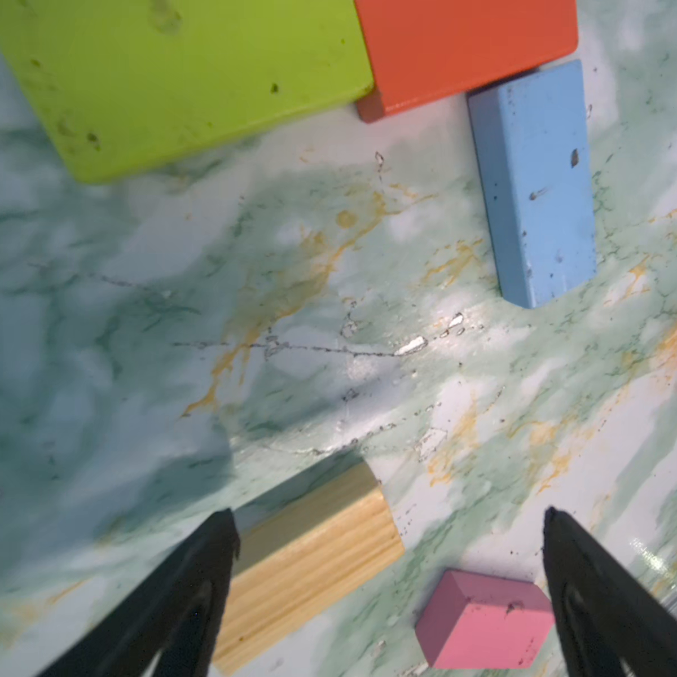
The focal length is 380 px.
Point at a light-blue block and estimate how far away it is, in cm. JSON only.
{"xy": [537, 188], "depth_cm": 10.7}
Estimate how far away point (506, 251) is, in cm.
11.7
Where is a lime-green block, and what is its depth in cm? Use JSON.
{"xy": [174, 77], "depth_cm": 6.8}
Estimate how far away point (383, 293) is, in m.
0.112
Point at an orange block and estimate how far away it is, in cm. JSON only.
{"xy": [461, 47], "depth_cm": 8.7}
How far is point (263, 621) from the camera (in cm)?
10.9
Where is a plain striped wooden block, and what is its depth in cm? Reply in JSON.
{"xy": [309, 563], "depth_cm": 11.0}
